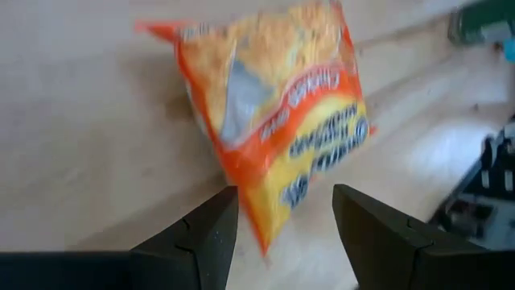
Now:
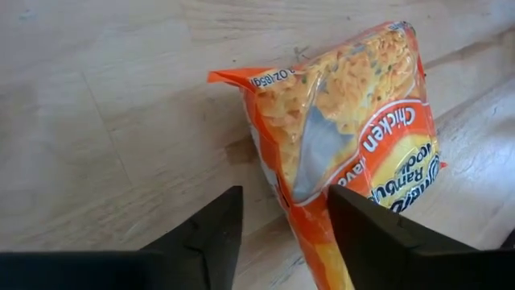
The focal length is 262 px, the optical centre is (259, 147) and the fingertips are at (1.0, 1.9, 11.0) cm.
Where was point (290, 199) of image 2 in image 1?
[218, 142]
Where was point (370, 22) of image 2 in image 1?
out of view
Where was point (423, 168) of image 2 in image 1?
[349, 128]
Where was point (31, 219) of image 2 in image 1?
out of view
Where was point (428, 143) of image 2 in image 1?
[353, 105]
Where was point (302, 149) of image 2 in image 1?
[227, 97]
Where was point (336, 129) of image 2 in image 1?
[260, 82]
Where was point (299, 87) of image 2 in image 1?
[220, 39]
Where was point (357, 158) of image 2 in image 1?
[281, 110]
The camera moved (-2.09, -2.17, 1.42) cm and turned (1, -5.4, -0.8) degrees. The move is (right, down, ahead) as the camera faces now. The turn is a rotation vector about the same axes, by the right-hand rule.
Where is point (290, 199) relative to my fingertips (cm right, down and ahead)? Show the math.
In image 1: (218, 142)
Lens distortion: small
Corrected for the turn = (218, 142) rotated by (-1, 5.4, 0.8) degrees = (243, 146)
Disparity in y = 146 - 199 = -53 px
Pixels from centre = 146 - 147 = -1 px
Depth = (focal length · move down - pixels from centre · move ahead) / disparity = (262 · (-2.17) - (-1) · 1.42) / (-53) = (-568.54 - (-1.42)) / (-53) = -567.12 / (-53) = 10.7 cm
Right of the camera = (x - centre x) · depth / focal length = (290 - 259) · 10.7 / 262 = 1.3 cm
Down from the camera = (y - centre y) · depth / focal length = (199 - 147) · 10.7 / 262 = 2.1 cm
From the fingertips = (right, down, depth) - fingertips = (1.3, 2.1, 10.7) - (1.0, 1.9, 11.0) = (0.3, 0.2, -0.3) cm
Is that point where the fingertips would close? yes
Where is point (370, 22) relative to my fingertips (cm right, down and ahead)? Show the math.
In image 1: out of view, so can't triangulate
Estimated depth ≈ 17.9 cm
Right of the camera = (x - centre x) · depth / focal length = (370 - 259) · 17.9 / 262 = 7.6 cm
Down from the camera = (y - centre y) · depth / focal length = (22 - 147) · 17.9 / 262 = -8.5 cm
From the fingertips = (right, down, depth) - fingertips = (7.6, -8.5, 17.9) - (1.0, 1.9, 11.0) = (6.6, -10.4, 6.9) cm
Is that point where the fingertips would close? no
